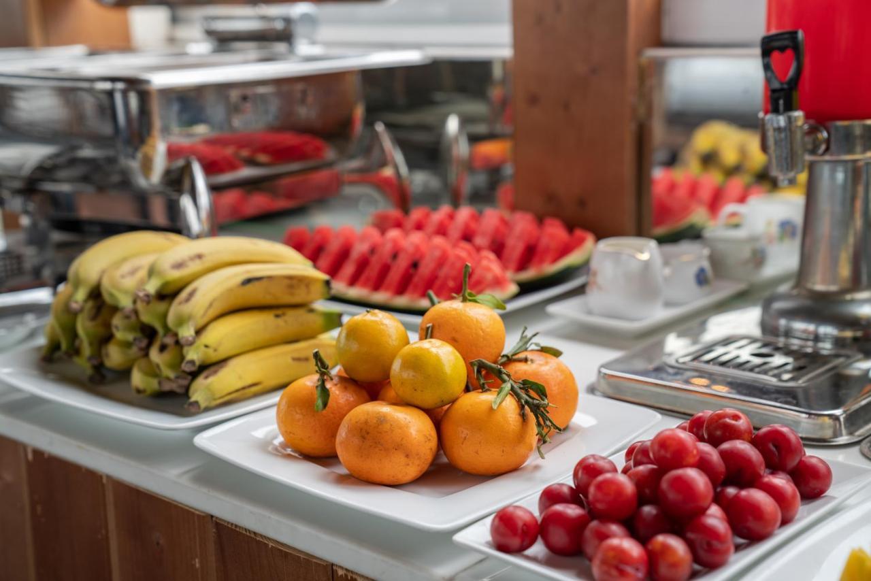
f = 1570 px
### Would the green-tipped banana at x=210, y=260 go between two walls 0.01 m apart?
no

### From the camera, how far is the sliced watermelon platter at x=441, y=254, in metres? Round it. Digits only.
1.6

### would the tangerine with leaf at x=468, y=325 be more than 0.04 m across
yes

